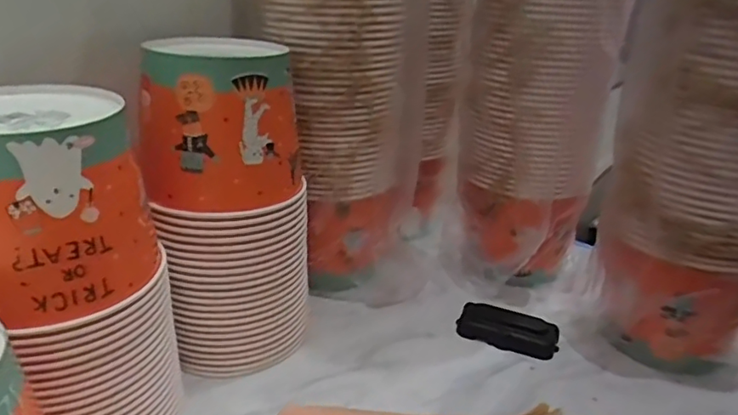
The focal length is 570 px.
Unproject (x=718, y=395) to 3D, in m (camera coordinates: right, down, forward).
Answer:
(0.345, 0.185, 0.561)

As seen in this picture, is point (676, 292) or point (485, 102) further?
point (485, 102)

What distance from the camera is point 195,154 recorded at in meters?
0.48

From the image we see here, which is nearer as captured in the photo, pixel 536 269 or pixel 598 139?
pixel 536 269

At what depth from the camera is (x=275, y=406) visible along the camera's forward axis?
0.53 m

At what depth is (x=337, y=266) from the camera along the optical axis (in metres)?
0.69

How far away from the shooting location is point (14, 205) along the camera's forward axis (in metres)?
0.36

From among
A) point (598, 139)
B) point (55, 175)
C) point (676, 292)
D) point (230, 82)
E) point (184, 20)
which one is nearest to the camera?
point (55, 175)

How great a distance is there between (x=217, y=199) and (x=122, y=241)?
0.329 ft

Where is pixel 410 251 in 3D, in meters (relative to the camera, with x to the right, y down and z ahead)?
(0.050, 0.053, 0.689)

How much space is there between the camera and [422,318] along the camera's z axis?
66.3cm

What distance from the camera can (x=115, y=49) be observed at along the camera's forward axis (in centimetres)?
52.1

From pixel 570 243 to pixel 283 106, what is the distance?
1.450 feet

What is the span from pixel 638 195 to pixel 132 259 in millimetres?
470

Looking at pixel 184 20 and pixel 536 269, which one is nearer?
pixel 184 20

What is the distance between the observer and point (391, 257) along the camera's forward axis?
0.66m

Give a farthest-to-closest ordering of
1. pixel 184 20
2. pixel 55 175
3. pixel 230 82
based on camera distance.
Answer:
1. pixel 184 20
2. pixel 230 82
3. pixel 55 175

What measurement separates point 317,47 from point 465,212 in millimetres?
288

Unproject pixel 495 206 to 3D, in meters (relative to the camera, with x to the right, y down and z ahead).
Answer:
(0.153, -0.002, 0.689)

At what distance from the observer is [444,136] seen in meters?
0.78

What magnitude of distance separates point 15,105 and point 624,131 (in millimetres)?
528

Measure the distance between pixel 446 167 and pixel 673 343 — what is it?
0.37 metres

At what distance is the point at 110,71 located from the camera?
0.52 meters
